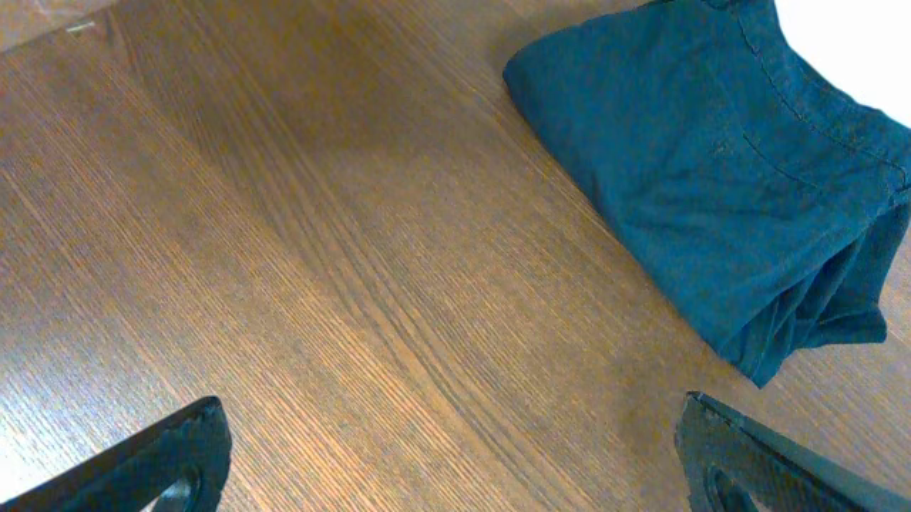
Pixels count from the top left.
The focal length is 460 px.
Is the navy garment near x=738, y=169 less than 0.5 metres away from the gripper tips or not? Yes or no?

yes

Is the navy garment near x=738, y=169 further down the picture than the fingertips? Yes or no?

no

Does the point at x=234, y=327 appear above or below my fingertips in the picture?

above

